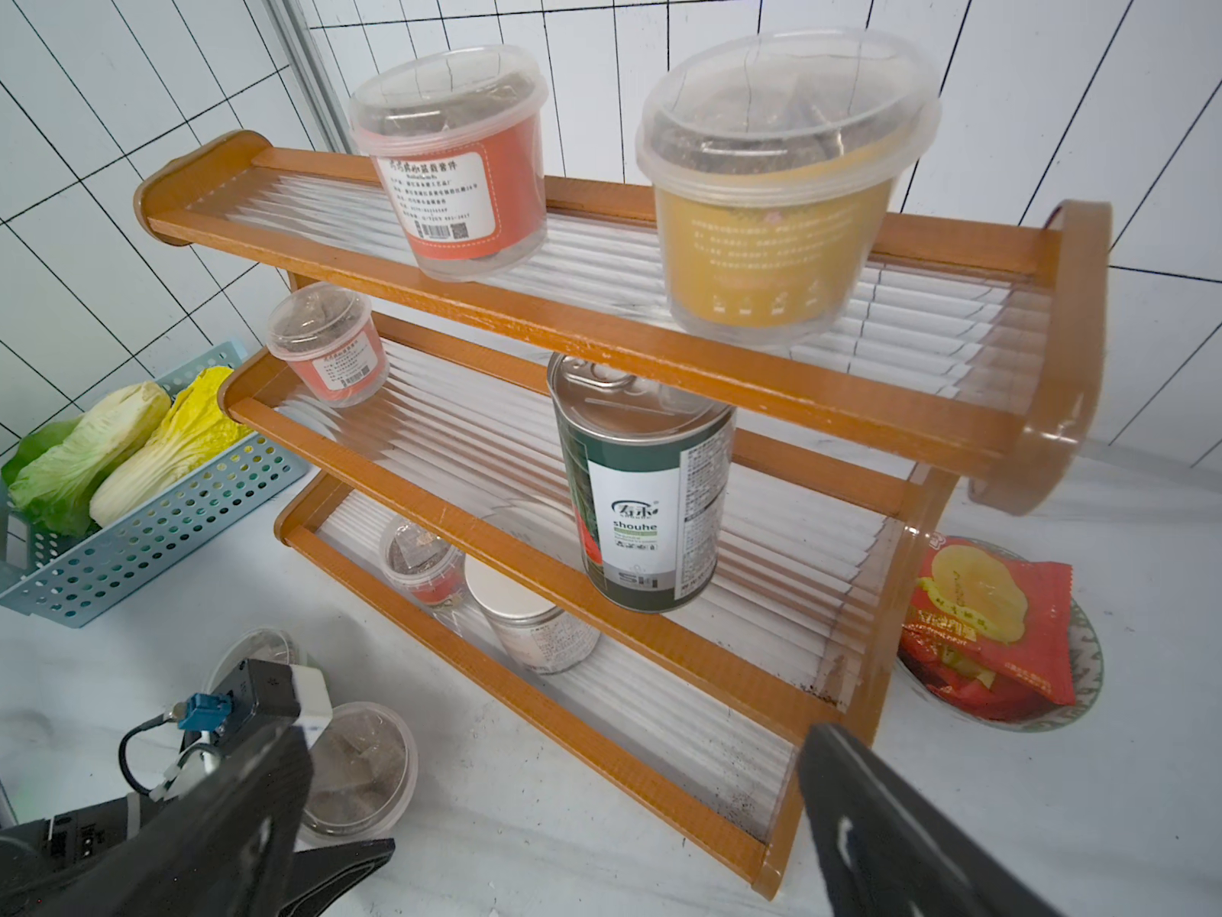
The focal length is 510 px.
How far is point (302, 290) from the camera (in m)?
0.413
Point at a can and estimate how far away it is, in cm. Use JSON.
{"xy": [545, 638], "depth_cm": 34.8}
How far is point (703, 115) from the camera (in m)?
0.144
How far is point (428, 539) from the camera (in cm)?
41.9
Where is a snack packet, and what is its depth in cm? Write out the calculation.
Position in the image: (994, 606)
Edge pixels: (988, 668), (1015, 560)
Size in the image = √((1015 − 988)² + (668 − 560)²) = 111 px
Actual size ≈ 7.5 cm
Depth = focal length × actual size ÷ size in the image = 510 × 7.5 ÷ 111 = 34.5 cm
